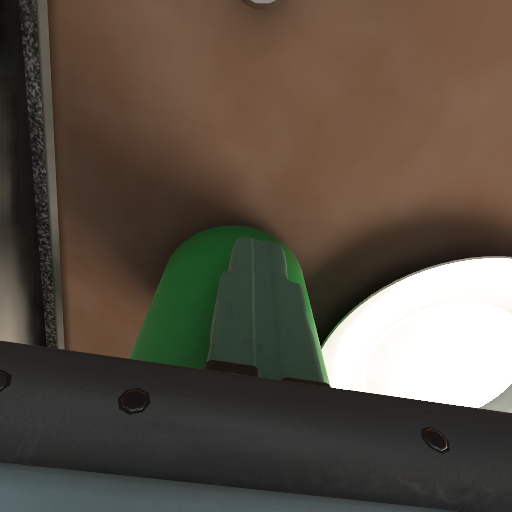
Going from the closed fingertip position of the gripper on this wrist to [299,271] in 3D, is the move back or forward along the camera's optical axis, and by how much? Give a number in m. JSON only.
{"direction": "forward", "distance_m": 0.056}

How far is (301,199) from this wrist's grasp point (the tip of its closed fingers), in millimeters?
71

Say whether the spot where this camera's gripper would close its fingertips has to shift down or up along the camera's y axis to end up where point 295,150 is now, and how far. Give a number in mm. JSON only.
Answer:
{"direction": "up", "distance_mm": 59}

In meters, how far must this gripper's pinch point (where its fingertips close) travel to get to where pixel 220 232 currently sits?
0.056

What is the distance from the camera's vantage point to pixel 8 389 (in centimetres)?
5.3

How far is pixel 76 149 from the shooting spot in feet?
0.636

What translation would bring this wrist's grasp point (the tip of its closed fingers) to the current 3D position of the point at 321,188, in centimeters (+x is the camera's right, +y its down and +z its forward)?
(3.8, -4.0, 5.3)

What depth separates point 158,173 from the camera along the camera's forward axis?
0.659 feet

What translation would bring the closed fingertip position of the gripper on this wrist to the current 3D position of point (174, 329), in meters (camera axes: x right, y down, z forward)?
(-0.030, 0.026, -0.018)

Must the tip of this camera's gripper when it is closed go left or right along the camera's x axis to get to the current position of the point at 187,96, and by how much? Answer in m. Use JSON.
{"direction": "left", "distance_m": 0.034}

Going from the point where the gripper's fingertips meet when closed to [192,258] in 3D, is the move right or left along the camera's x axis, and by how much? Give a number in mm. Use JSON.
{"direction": "left", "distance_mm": 32}

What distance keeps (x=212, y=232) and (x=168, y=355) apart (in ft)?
0.300

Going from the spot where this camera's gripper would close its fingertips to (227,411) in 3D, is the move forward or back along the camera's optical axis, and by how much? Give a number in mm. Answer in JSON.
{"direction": "back", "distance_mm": 95}

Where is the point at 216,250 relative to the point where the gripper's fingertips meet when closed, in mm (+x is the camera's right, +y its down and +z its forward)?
(-20, -5, 32)

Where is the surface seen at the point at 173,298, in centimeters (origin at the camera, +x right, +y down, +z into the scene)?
(-3.6, 1.8, 15.7)

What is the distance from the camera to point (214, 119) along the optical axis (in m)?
0.188

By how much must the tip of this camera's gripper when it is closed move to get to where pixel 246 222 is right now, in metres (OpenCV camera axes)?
(-0.005, -0.022, 0.063)

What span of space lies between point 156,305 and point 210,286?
0.096 feet

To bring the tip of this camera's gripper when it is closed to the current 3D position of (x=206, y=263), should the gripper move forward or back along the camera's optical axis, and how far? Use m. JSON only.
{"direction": "forward", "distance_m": 0.021}

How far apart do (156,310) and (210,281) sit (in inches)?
1.06
